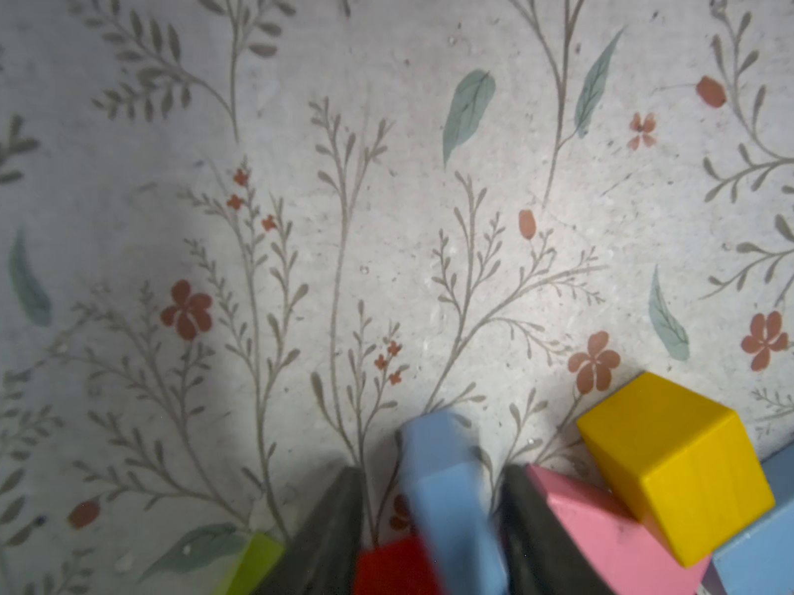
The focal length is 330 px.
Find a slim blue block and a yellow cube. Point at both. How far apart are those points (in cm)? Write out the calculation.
Slim blue block: pixel (477, 550), depth ≈ 8.1 cm
Yellow cube: pixel (669, 445), depth ≈ 8.9 cm
Gap in the image plane ≈ 5.6 cm
Depth gap = 8.9 - 8.1 = 0.8 cm
Distance = √(gap in the image plane² + depth gap²) = √(5.6² + 0.8²) = 5.7 cm
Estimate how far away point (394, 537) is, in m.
0.10
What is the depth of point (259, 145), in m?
0.09
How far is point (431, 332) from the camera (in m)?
0.10
